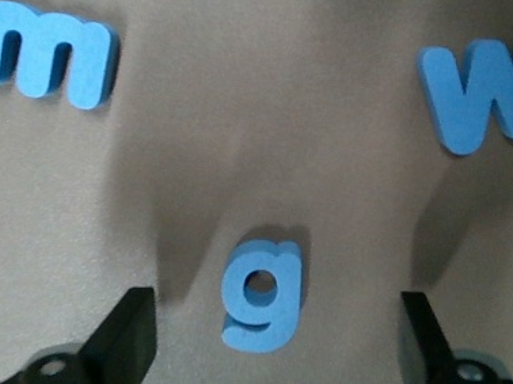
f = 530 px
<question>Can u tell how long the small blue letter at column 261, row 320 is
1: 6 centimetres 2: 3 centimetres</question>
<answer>2: 3 centimetres</answer>
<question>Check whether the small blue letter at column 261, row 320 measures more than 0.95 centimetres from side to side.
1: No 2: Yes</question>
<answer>2: Yes</answer>
